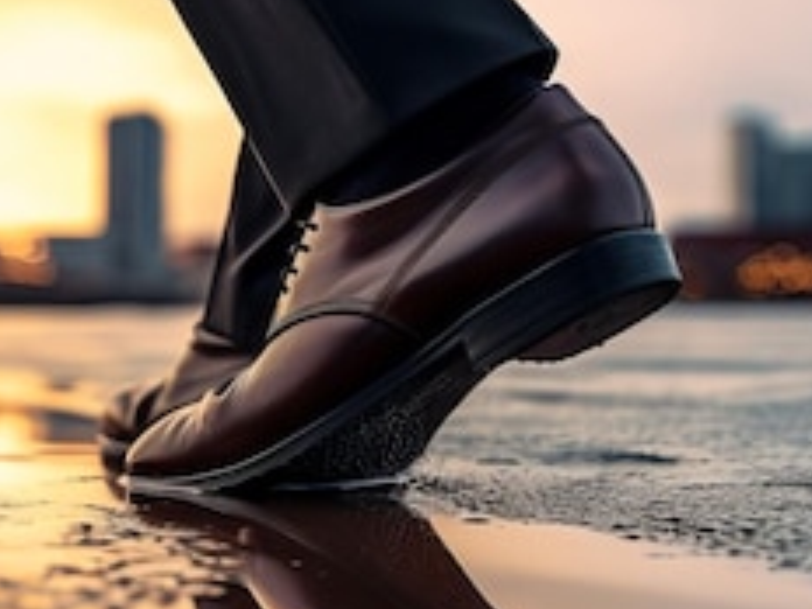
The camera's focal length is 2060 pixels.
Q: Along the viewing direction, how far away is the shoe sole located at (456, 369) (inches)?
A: Looks like 38 inches.
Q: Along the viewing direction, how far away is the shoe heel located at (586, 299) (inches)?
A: Looks like 36 inches.
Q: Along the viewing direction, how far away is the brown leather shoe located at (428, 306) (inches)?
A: Looks like 37 inches.
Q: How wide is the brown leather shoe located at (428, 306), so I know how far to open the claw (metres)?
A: Roughly 0.09 metres.
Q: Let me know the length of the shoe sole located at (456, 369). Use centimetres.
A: 27 centimetres.
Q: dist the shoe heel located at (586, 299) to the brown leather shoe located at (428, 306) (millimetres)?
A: About 70 millimetres.
